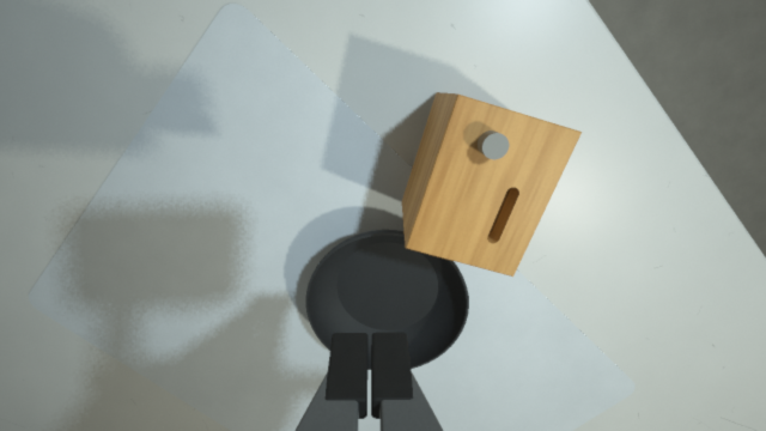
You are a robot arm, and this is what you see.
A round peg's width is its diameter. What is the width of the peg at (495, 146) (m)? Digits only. 0.01
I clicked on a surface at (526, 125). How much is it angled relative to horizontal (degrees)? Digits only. 0
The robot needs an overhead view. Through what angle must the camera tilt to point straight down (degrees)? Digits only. 20
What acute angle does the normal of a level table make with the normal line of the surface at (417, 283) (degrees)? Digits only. 0
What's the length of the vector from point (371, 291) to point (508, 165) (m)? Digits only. 0.13
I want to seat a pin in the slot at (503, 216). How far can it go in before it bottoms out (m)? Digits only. 0.01
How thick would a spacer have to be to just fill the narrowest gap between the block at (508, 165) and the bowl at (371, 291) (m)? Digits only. 0.01
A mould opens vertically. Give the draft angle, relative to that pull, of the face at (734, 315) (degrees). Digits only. 90
